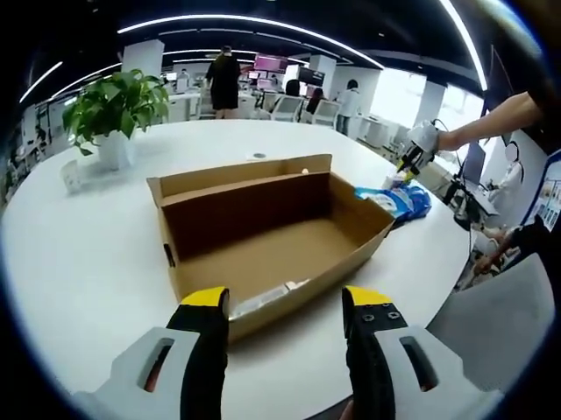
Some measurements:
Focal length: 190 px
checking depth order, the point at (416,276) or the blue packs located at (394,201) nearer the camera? point at (416,276)
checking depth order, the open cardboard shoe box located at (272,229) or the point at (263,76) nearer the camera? open cardboard shoe box located at (272,229)
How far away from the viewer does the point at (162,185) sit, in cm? 29.3
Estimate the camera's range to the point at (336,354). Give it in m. 0.162
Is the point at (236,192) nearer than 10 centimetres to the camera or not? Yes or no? No.
